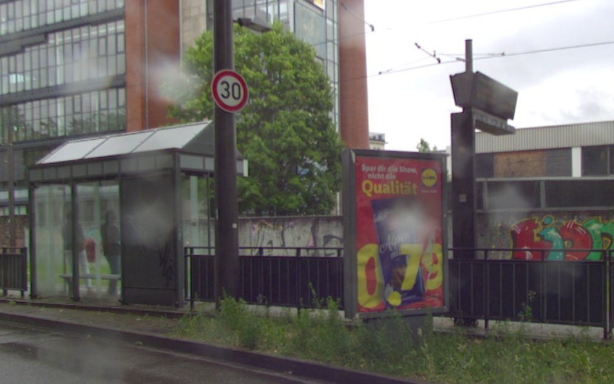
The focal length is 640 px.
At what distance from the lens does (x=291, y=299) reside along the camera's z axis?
30.5 ft

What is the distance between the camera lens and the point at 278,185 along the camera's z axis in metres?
36.7

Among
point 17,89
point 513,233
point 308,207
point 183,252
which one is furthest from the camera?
point 17,89

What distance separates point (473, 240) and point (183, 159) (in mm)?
5254

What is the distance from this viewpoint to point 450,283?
7.46m

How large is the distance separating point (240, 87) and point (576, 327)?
561cm

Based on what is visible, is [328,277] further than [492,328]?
Yes

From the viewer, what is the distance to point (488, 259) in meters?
7.58

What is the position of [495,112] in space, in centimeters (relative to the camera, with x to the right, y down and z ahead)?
(261, -107, 877)

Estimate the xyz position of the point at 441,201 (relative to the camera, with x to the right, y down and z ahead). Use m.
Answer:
(1.60, 0.11, 7.51)

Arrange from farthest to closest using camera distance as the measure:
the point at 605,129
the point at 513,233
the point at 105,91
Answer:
1. the point at 105,91
2. the point at 605,129
3. the point at 513,233

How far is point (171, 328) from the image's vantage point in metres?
9.33

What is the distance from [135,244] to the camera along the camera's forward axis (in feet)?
37.0

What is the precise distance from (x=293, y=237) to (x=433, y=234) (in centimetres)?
1363

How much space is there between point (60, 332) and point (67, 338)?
25.0 inches

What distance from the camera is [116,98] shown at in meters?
43.2

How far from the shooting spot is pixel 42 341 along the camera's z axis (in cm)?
972

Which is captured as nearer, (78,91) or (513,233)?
(513,233)

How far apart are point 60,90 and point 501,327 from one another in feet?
132

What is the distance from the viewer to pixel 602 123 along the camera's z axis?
71.7 feet

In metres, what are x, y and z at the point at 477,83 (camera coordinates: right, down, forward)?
(2.17, -1.33, 8.07)

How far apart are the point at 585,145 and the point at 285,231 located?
11.0 meters

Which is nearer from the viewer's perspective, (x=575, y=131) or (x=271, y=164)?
(x=575, y=131)
